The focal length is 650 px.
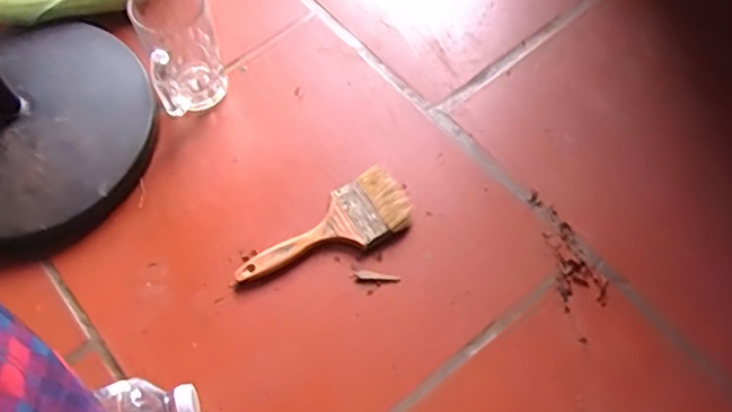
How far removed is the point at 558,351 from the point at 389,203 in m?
0.203

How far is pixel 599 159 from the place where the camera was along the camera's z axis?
27.26 inches

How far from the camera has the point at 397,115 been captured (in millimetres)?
703

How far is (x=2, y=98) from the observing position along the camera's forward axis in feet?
2.082

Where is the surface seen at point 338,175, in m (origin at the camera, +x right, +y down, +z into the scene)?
(-0.028, -0.030, 0.658)

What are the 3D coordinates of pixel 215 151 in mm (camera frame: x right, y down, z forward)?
(-155, -55, 662)

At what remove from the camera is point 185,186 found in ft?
2.083

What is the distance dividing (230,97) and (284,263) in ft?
0.700

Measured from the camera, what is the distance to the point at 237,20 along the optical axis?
30.33 inches

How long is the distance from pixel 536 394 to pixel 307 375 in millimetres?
198

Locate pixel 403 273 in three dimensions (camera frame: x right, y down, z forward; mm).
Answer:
(34, 64, 613)

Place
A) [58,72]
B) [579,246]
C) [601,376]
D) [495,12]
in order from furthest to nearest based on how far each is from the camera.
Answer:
[495,12]
[58,72]
[579,246]
[601,376]

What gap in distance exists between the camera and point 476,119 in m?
0.700

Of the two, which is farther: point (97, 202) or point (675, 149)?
point (675, 149)

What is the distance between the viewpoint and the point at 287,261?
612mm

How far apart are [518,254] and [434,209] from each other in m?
0.090

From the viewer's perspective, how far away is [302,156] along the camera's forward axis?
0.672m

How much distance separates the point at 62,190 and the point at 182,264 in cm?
15.1

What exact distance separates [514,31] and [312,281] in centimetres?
37.3

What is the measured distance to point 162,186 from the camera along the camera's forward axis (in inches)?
25.19

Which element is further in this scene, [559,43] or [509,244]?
[559,43]

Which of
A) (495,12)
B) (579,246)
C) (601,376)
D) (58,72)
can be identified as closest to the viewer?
(601,376)

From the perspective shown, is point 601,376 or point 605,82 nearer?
point 601,376
